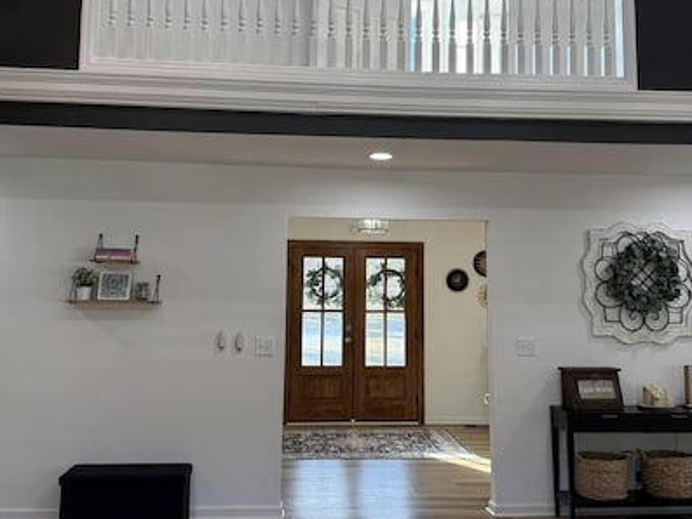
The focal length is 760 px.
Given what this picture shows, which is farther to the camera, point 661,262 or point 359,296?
point 359,296

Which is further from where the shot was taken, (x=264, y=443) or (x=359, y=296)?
(x=359, y=296)

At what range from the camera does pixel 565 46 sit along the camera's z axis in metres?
4.19

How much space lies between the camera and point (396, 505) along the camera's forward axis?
17.8 ft

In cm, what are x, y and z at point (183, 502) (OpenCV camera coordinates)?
(-100, 150, 480)

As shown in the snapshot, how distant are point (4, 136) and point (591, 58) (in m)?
3.37

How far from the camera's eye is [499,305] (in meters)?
5.36

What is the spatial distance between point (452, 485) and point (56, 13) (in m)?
4.42

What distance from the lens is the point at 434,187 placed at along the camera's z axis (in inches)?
211

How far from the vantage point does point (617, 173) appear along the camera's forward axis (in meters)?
5.35

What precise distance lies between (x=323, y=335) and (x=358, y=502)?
12.1 feet

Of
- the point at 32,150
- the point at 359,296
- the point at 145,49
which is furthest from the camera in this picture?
the point at 359,296

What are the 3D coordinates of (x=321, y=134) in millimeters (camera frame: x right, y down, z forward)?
(-134, -689, 4136)

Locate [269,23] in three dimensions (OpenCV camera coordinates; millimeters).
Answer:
(-425, -1311, 4127)

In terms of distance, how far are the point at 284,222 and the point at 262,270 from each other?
0.37 metres

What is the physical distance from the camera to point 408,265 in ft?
30.3

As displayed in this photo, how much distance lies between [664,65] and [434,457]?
171 inches

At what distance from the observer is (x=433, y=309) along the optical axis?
9.18 metres

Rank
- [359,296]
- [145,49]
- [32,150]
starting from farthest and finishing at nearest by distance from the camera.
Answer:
[359,296]
[32,150]
[145,49]

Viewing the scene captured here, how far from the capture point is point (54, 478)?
5.05 metres

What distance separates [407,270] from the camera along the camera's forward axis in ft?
30.3

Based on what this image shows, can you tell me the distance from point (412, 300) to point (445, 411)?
1.37m

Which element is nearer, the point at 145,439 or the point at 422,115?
the point at 422,115
